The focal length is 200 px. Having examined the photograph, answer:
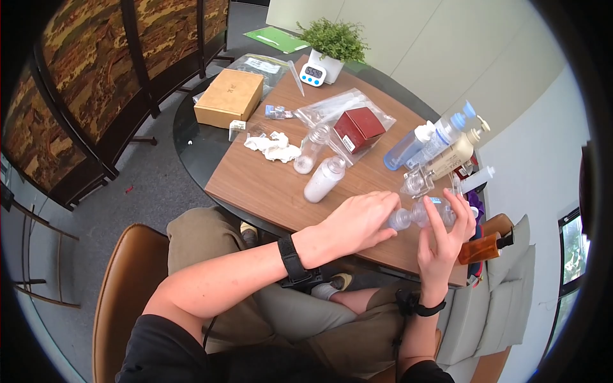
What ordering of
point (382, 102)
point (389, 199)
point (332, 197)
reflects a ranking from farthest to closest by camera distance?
point (382, 102) > point (332, 197) > point (389, 199)

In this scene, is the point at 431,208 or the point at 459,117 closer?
the point at 431,208

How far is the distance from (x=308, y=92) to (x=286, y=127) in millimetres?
153

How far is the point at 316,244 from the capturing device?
0.859 feet

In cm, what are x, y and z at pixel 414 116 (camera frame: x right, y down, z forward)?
(47.9, -30.2, 64.7)

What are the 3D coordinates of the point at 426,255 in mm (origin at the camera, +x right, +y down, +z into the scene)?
(211, 105, 254)

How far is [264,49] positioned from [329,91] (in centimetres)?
174.2

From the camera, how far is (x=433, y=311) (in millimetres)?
248

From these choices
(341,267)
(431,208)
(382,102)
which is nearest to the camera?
(431,208)

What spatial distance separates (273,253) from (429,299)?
28.9cm

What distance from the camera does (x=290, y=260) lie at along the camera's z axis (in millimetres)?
245

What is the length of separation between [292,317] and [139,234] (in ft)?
1.587

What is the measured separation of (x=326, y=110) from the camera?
44.8 cm

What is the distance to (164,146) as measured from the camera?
0.988 meters

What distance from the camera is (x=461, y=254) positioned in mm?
398

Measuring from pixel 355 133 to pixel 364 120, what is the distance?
0.052 meters

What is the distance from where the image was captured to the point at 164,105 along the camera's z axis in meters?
1.081

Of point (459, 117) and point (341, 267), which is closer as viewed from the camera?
point (459, 117)

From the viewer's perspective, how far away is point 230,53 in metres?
1.529

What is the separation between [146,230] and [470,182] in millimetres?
931

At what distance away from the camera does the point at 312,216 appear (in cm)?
35.3

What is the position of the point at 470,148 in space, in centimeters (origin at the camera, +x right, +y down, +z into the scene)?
(43.1, -10.4, 33.2)

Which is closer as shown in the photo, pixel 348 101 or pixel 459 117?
pixel 459 117
